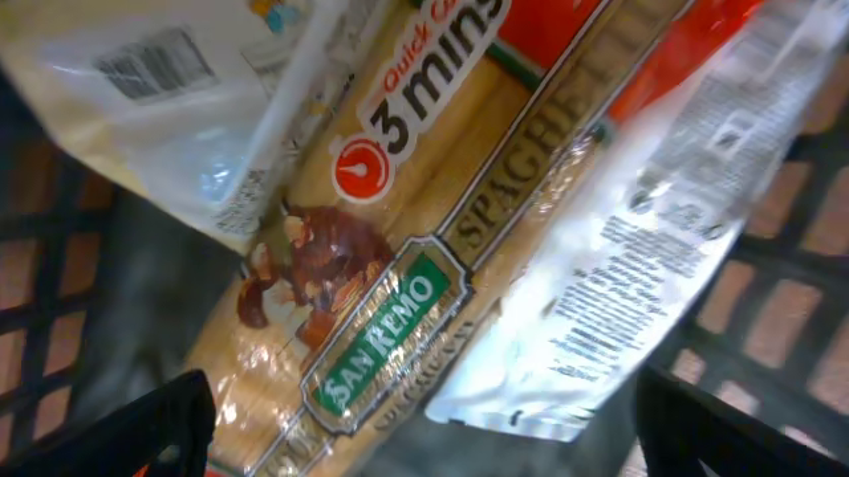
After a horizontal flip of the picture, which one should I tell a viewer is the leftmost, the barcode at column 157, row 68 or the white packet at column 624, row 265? the white packet
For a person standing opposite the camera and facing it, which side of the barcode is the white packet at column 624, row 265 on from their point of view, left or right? left
